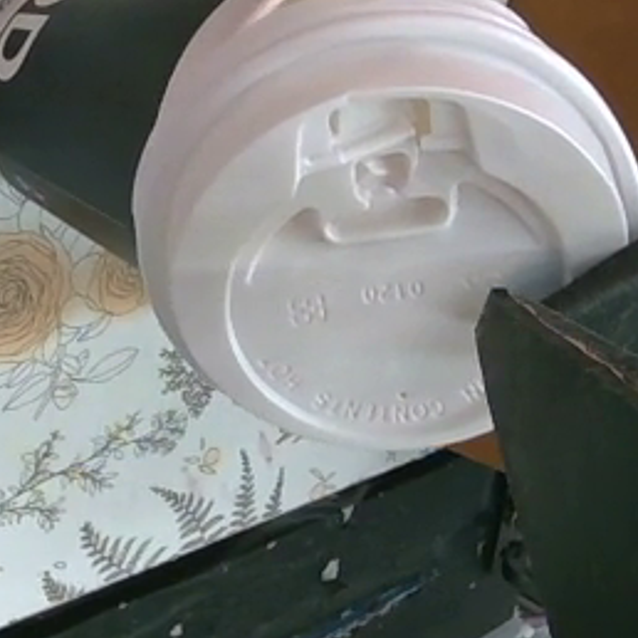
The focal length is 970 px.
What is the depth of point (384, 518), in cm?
45.4
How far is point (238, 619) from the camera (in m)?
0.398
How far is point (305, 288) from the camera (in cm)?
16.8
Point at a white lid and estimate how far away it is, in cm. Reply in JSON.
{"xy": [379, 154], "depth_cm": 15.2}
